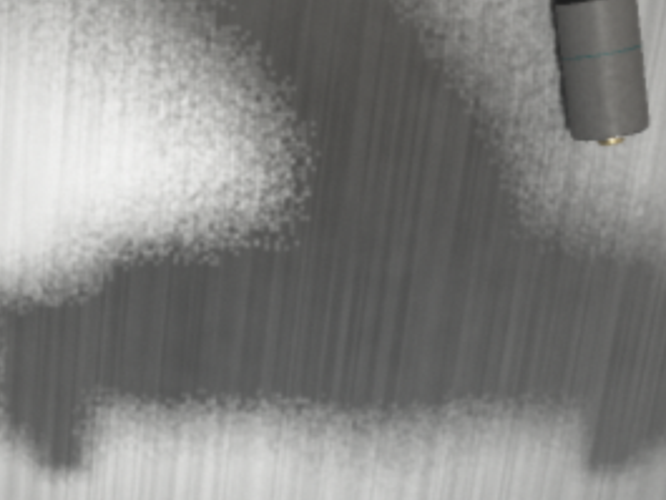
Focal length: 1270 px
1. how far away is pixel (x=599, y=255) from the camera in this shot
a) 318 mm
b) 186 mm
b)
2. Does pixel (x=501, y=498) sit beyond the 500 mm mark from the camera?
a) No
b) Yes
a)
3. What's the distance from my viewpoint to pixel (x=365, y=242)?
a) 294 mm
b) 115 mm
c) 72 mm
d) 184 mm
d)
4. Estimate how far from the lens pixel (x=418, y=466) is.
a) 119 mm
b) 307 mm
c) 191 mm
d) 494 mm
c)
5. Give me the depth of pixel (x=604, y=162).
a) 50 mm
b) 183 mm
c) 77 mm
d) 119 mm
b)
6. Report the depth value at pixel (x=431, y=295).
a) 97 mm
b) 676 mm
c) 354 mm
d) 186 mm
d)
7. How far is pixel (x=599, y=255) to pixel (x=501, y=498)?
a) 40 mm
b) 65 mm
a)
